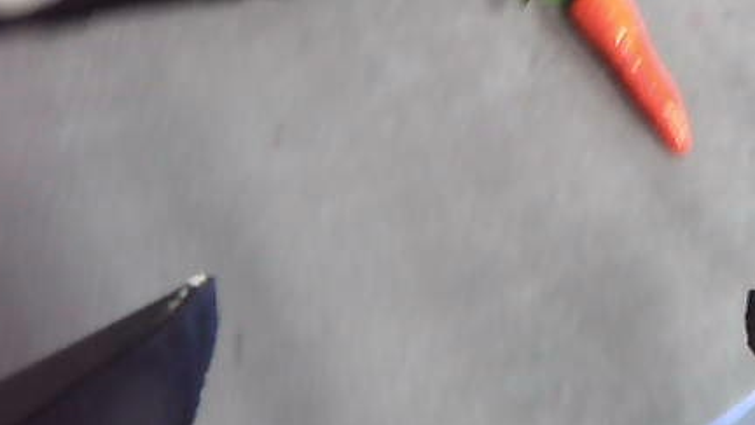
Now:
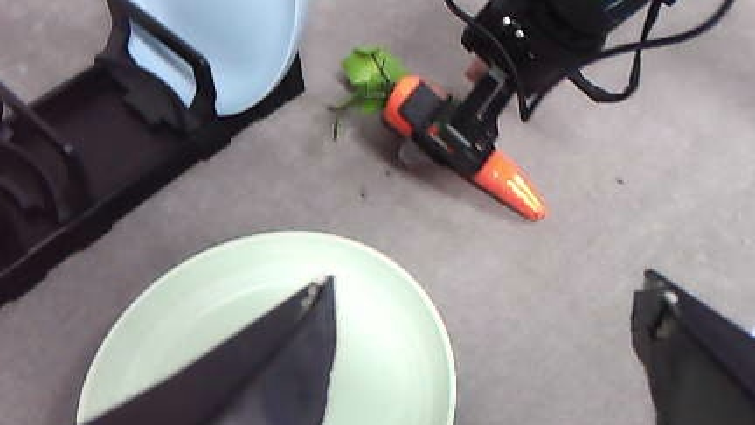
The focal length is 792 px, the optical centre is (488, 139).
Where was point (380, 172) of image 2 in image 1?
[551, 49]
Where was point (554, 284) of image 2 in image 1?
[681, 212]
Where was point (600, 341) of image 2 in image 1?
[710, 276]
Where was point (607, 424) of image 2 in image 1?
[703, 345]
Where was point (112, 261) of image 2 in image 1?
[300, 10]
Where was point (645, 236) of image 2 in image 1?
out of view
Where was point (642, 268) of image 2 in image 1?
out of view
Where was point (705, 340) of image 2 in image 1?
on the gripper
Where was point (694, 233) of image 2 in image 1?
out of view
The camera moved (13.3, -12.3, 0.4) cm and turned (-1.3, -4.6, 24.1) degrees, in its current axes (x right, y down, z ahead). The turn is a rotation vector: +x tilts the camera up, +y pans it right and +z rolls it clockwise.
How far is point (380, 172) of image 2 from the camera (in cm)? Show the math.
Same point in image 1: (551, 49)
Lens distortion: small
With the camera's turn undone = (551, 49) rotated by (1.3, 4.6, -24.1) degrees = (567, -1)
Shift in x = 567 − 380 = 187 px
Pixels from centre = 567 − 488 = 79 px
Depth = (focal length × move right − pixels from centre × move ahead) / shift = (792 × 13.3 − 79 × 0.4) / 187 = (10533.6 − 31.6) / 187 = 10502 / 187 = 56.2 cm
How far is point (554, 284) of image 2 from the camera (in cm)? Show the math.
Same point in image 1: (681, 212)
Lens distortion: small
With the camera's turn undone = (681, 212) rotated by (1.3, 4.6, -24.1) degrees = (758, 95)
Shift in x = 758 − 554 = 204 px
Pixels from centre = 758 − 488 = 270 px
Depth = (focal length × move right − pixels from centre × move ahead) / shift = (792 × 13.3 − 270 × 0.4) / 204 = (10533.6 − 108) / 204 = 10425.6 / 204 = 51.1 cm
